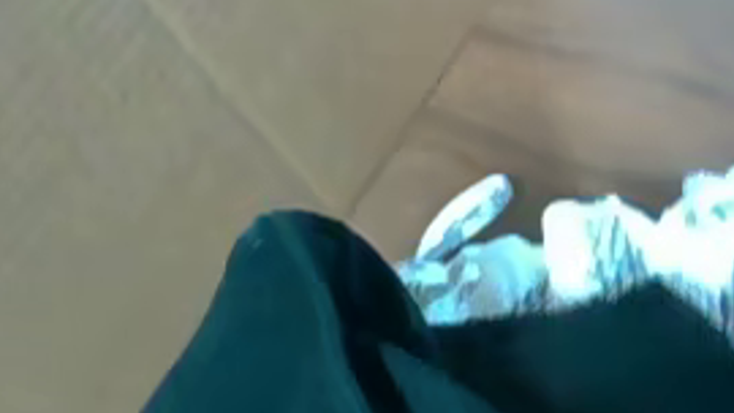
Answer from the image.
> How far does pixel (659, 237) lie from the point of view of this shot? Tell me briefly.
About 12.0 in.
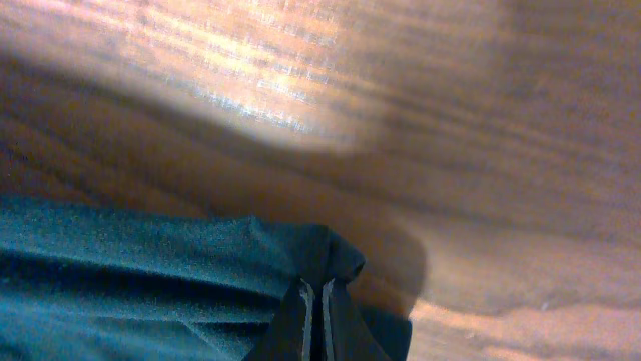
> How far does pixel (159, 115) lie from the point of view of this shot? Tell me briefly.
About 4.9 in.
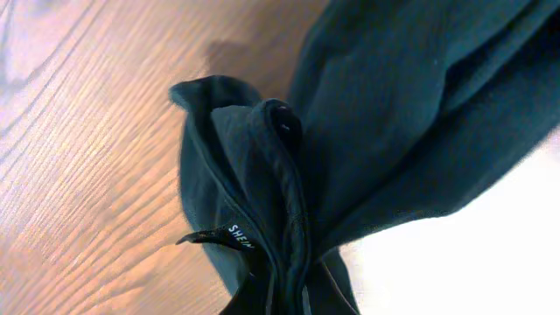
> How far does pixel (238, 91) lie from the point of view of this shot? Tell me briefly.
About 7.7 in.
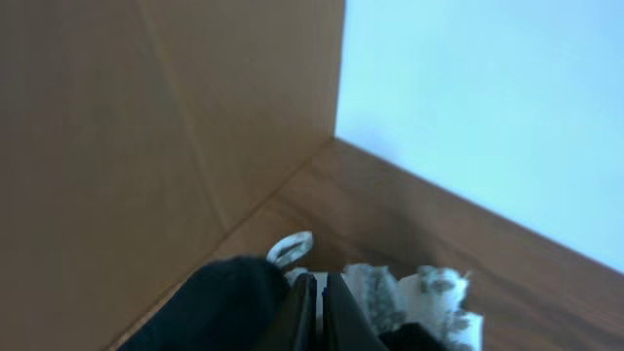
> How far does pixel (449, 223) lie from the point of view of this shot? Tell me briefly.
About 15.1 in.
